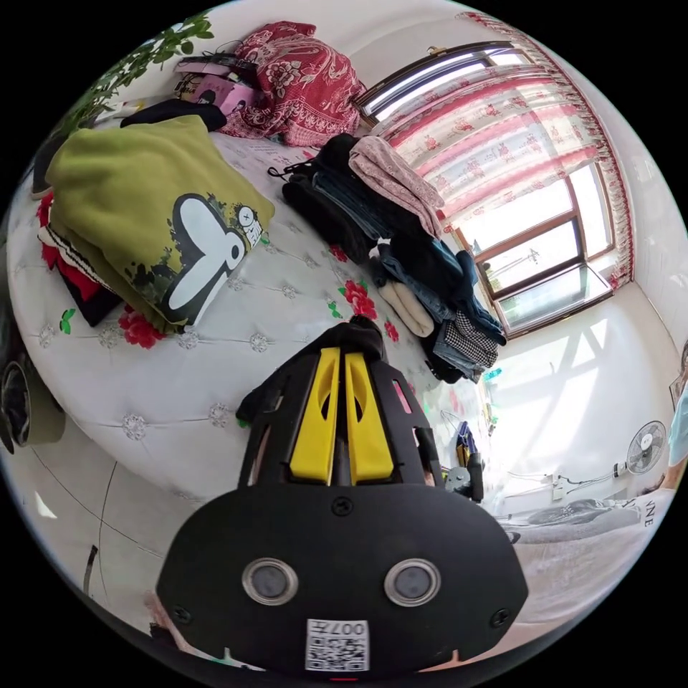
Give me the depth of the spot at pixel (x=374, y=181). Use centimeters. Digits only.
41.4
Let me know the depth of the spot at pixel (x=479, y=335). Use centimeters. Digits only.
68.7
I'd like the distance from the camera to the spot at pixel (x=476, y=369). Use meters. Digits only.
0.785
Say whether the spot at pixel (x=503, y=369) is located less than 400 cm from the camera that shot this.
Yes.
